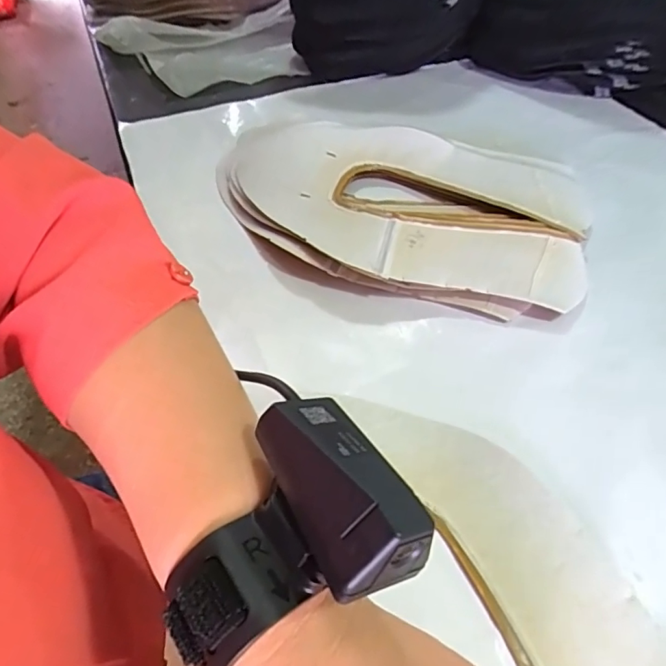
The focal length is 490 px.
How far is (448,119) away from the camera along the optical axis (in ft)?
1.751

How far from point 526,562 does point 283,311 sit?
0.222 m

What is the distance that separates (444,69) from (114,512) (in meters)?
0.612

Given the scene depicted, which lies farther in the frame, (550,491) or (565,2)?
(565,2)

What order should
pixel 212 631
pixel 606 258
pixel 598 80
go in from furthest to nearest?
1. pixel 598 80
2. pixel 606 258
3. pixel 212 631

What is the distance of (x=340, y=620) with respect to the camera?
0.162 metres

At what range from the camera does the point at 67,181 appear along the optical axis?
206mm

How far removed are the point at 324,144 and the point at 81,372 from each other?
319 mm

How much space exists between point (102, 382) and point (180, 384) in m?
0.029

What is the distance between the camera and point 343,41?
57.4 cm

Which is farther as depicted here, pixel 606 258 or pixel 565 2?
pixel 565 2

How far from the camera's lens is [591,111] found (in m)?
0.537

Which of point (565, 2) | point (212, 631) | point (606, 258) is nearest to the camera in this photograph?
point (212, 631)

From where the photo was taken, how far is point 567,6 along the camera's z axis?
1.635ft

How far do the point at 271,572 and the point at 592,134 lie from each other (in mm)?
521

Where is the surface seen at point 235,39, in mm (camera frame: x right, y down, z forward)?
(-131, -398, 661)

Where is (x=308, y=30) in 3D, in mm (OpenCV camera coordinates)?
(-30, -369, 596)

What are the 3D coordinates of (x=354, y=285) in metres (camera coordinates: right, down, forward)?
(0.015, -0.034, 0.347)

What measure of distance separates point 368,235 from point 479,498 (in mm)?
192

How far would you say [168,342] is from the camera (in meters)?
0.198

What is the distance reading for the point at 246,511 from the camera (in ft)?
0.554

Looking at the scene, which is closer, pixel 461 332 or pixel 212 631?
pixel 212 631

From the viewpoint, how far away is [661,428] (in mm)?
283
